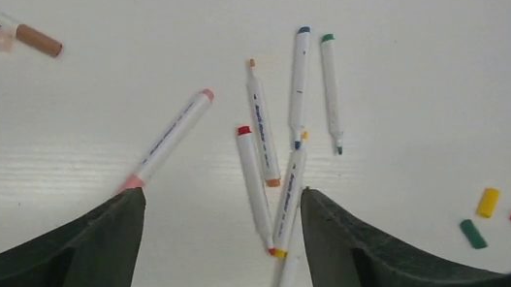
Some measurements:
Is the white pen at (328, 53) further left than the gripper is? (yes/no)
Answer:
no
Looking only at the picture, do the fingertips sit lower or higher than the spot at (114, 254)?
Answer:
higher
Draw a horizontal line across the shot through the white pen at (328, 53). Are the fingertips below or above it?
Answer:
below
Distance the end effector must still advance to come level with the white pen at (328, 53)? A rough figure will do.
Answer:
21 cm
